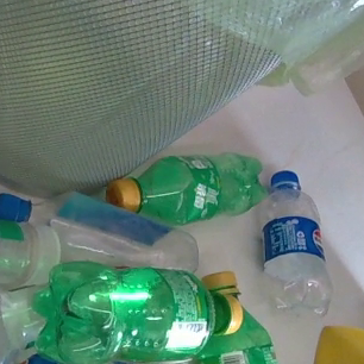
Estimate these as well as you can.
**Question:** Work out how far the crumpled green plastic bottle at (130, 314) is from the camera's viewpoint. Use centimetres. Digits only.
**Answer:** 26.8

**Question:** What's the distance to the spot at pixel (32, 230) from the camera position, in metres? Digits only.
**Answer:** 0.292

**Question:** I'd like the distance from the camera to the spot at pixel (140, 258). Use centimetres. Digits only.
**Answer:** 35.1

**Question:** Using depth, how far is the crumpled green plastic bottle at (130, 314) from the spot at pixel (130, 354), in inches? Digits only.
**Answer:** 1.1

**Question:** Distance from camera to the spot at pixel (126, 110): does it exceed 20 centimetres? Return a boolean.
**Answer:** true

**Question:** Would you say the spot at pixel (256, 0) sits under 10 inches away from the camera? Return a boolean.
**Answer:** true

